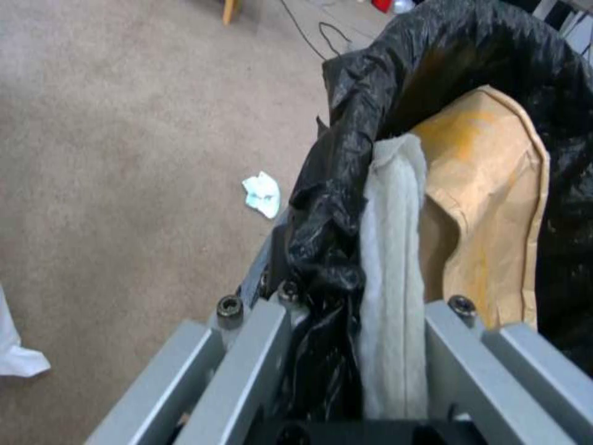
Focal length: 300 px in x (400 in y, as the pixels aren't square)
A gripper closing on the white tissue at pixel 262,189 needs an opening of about 4.3 inches.
